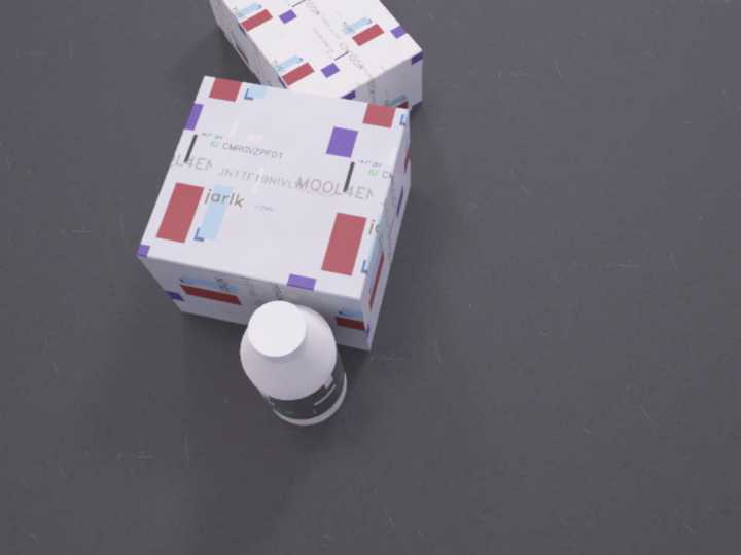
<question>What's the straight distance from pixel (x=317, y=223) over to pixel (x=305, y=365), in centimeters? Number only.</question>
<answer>8.3</answer>
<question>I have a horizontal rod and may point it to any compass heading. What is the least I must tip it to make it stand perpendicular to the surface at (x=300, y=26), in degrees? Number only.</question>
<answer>90</answer>
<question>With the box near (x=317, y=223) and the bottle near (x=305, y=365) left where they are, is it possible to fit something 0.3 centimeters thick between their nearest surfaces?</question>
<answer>yes</answer>
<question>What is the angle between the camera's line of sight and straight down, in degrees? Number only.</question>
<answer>23</answer>
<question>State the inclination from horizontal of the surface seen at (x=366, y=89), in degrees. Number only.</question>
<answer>90</answer>
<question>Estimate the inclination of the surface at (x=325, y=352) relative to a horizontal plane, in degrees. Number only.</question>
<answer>59</answer>
